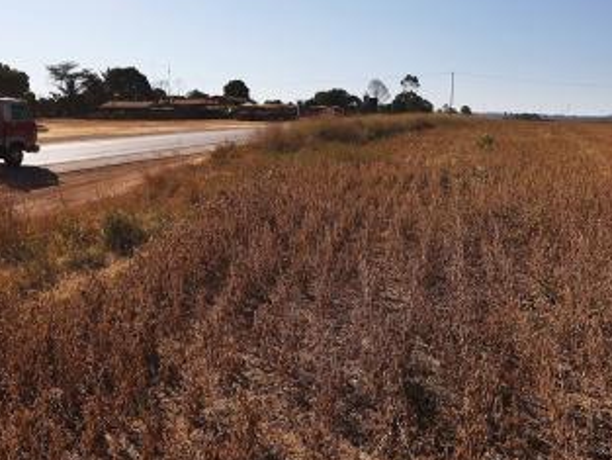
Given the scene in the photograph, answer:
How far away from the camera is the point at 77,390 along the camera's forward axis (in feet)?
15.8

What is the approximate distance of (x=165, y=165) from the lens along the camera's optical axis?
81.9 ft

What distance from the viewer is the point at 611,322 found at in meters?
6.45

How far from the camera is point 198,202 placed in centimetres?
1419

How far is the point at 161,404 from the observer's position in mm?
4743

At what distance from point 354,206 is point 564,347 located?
6.91 metres

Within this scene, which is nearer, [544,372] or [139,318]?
[544,372]

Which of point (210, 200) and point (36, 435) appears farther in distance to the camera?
point (210, 200)

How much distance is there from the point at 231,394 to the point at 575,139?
49764 millimetres

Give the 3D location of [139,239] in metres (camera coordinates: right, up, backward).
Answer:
(-2.78, -0.18, -10.85)

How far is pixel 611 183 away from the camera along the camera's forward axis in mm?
16368

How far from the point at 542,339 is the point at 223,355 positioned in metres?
2.87

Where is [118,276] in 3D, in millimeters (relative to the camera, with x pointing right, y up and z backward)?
(-2337, -601, -8052)

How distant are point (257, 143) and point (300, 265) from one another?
21.5 meters

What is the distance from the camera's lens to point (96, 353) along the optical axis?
5370mm

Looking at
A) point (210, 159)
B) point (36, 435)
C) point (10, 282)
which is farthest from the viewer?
point (210, 159)

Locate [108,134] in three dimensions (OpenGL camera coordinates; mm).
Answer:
(-12984, 6232, -43288)

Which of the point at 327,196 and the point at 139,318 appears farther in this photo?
the point at 327,196

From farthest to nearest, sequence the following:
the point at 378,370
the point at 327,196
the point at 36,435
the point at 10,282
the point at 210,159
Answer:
the point at 210,159
the point at 327,196
the point at 10,282
the point at 378,370
the point at 36,435

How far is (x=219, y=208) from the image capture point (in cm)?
1247

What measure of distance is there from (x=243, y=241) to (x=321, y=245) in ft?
4.32

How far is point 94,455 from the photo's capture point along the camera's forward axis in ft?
13.0

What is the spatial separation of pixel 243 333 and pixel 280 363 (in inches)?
37.0
